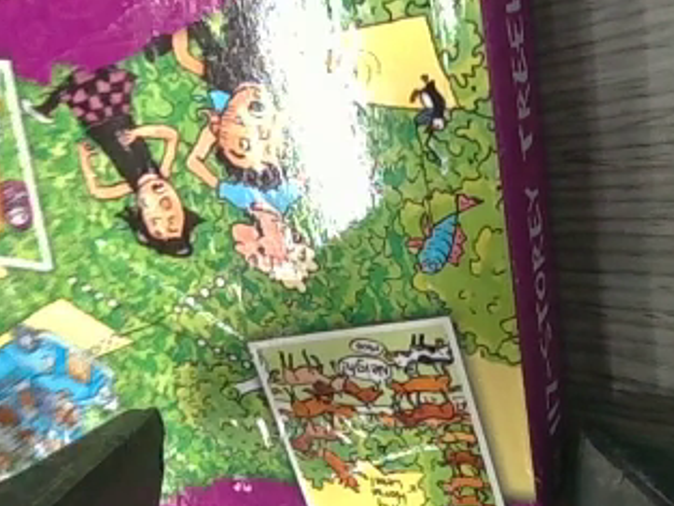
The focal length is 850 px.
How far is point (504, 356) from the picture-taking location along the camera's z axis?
0.407 feet

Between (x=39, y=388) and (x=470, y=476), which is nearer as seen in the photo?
(x=470, y=476)

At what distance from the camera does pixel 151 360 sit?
15.6cm

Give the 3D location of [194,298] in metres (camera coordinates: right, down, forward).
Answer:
(-0.024, 0.008, 0.146)

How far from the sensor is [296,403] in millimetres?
144

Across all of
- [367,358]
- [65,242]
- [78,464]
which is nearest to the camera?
[78,464]

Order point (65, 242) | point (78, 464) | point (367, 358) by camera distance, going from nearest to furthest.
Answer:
point (78, 464) < point (367, 358) < point (65, 242)

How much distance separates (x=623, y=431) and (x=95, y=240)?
0.322ft

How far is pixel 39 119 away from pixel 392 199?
6.6cm

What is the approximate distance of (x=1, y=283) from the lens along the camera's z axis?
167 millimetres

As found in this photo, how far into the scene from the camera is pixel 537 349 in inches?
5.00

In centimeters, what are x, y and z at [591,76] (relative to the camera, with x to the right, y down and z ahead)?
(3.7, -2.6, 12.5)

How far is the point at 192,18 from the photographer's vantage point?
129 millimetres

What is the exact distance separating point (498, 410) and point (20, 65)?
9.8 centimetres

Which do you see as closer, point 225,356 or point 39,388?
point 225,356

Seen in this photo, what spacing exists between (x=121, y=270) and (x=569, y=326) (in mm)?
79

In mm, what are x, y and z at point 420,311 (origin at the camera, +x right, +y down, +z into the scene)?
(13, 9, 127)

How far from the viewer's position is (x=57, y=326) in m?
0.164

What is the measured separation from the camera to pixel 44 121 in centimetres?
14.9

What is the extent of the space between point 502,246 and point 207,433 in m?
0.069

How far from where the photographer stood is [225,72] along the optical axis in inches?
5.08

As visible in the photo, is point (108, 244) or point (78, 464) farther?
point (108, 244)

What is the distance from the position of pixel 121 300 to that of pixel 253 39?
0.182ft
